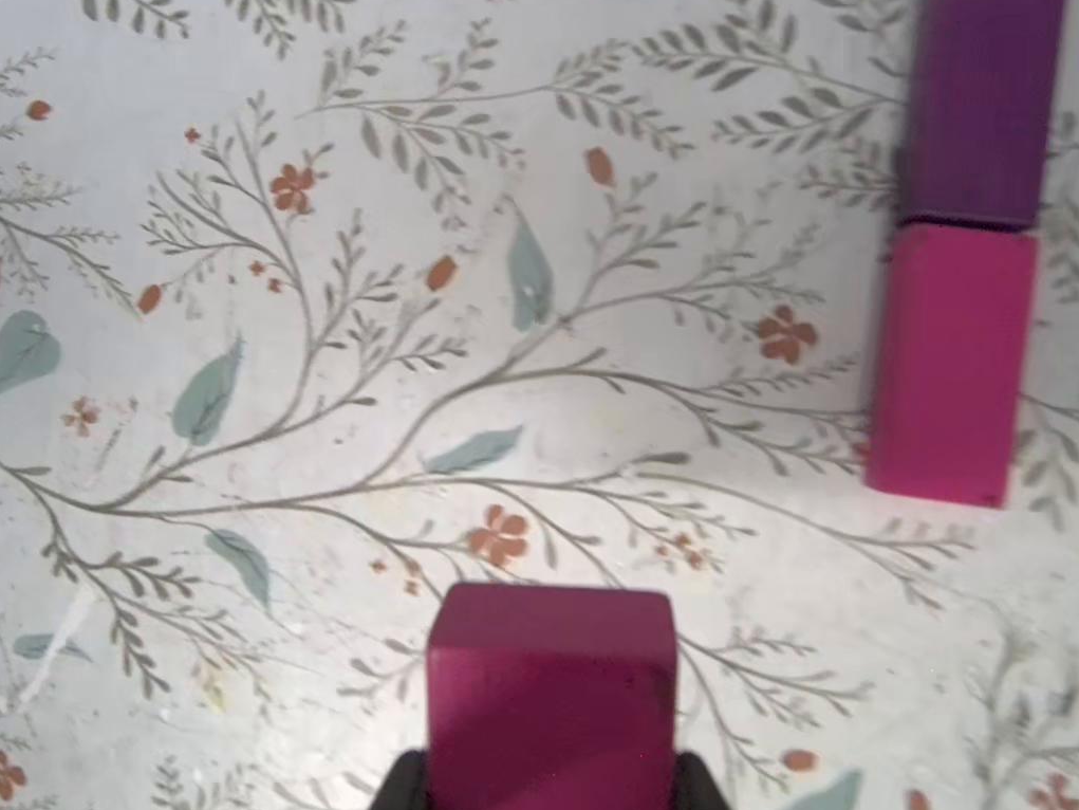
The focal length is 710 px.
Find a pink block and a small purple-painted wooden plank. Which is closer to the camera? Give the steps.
Pink block: at (551, 663), depth ≈ 8.3 cm
Small purple-painted wooden plank: at (987, 38), depth ≈ 16.7 cm
Compare the depths: 8.3 < 16.7
Answer: pink block
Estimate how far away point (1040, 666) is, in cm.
17.9
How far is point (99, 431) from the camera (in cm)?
20.6
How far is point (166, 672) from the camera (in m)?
0.205
